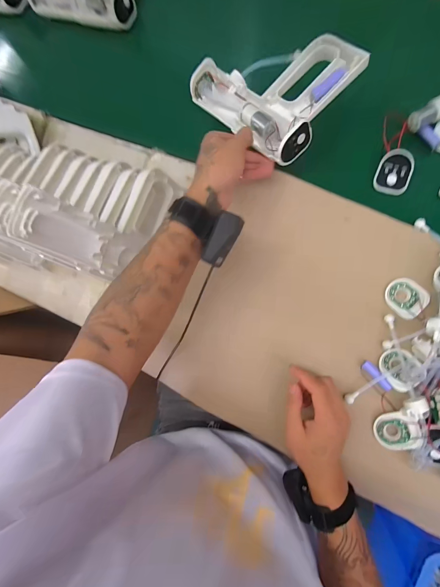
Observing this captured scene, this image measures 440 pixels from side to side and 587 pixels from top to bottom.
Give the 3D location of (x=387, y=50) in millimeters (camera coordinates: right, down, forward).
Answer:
(307, -430, 493)

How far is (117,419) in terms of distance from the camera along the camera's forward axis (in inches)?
11.17

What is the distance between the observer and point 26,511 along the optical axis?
18.6 cm

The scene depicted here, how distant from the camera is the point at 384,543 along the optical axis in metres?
0.407

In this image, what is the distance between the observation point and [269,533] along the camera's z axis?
262 millimetres

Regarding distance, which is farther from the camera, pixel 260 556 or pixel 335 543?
pixel 335 543

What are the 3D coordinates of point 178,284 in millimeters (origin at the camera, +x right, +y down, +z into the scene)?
(-48, -7, 356)

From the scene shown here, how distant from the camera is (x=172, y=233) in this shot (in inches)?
13.93

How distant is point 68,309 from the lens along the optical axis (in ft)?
1.761

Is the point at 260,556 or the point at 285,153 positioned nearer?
the point at 260,556

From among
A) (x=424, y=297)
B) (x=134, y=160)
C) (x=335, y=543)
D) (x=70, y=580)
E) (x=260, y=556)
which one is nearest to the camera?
(x=70, y=580)

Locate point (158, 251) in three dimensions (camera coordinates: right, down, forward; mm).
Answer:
(-71, -47, 348)

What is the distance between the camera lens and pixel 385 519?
42.8cm

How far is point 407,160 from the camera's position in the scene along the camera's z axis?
1.301ft

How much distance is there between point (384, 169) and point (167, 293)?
0.378 metres

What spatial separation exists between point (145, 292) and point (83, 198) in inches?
8.29

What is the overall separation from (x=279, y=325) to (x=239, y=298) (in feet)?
0.250

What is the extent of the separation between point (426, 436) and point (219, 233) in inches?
14.90

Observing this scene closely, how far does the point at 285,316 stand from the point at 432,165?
322mm

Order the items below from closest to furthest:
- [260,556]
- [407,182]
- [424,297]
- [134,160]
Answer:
[260,556] → [424,297] → [407,182] → [134,160]

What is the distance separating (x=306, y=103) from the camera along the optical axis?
1.332ft

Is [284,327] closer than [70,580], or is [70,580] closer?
[70,580]

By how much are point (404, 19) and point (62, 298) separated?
0.771 meters
